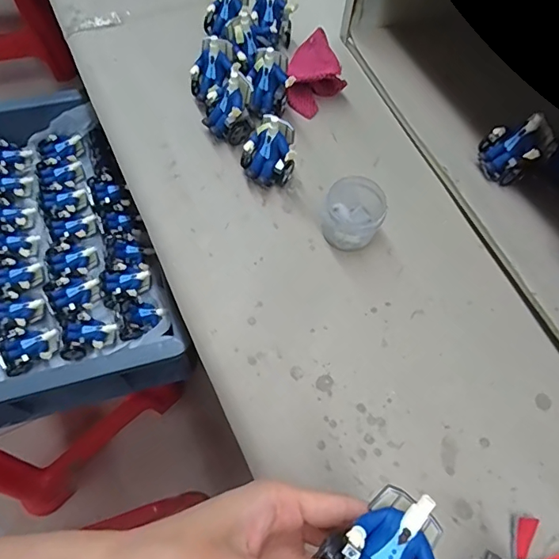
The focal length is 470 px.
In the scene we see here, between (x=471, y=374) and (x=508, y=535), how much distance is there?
117mm

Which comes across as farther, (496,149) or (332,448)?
(496,149)

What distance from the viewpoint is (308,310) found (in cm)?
40.7

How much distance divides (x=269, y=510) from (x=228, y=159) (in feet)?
1.127

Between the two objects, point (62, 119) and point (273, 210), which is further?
point (62, 119)

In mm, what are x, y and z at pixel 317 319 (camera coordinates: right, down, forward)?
(33, 34, 404)

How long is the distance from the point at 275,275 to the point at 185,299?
82 millimetres

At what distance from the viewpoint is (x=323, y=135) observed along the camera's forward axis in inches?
19.82

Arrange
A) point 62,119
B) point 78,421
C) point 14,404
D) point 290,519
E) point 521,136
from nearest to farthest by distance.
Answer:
point 290,519
point 521,136
point 14,404
point 62,119
point 78,421

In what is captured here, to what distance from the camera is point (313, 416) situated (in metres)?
0.366

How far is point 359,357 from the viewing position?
1.278 feet

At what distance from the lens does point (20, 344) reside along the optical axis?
53.9 cm

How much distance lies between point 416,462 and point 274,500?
0.536 ft

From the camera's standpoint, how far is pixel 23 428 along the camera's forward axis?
3.361 feet

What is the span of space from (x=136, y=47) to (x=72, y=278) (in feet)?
0.951

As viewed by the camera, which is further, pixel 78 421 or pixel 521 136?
pixel 78 421

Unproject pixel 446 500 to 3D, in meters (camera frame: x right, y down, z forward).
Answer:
(0.123, 0.162, 0.344)

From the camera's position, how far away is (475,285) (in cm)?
42.6

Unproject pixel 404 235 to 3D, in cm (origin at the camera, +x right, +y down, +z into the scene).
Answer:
(11.8, -4.2, 44.4)

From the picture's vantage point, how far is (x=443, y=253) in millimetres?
440

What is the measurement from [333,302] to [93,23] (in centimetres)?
45.4

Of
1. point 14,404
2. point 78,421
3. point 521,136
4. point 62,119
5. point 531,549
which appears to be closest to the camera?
point 531,549

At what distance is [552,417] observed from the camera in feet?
1.230
